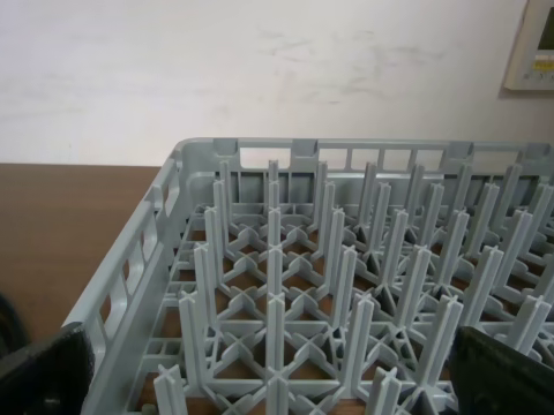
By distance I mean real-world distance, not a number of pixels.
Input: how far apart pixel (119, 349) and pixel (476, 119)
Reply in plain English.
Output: Close to 60.3 cm.
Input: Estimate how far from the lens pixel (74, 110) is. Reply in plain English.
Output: 58.7 cm, roughly.
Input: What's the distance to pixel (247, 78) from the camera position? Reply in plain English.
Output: Maybe 56.8 cm.
